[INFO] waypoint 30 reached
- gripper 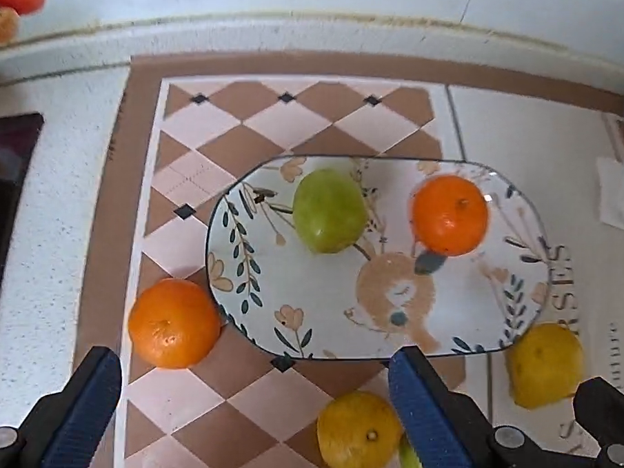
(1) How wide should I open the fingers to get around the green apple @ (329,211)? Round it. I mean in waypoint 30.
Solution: 5 centimeters
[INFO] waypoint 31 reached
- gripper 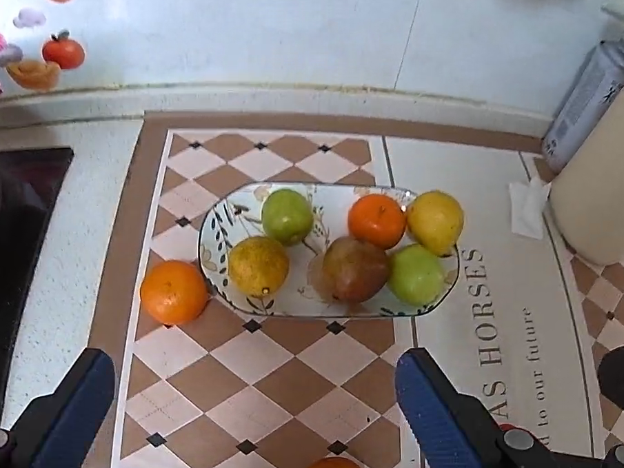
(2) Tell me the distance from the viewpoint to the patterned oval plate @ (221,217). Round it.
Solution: 45 centimeters
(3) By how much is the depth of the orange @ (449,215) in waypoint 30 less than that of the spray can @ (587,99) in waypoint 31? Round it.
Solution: 14 centimeters
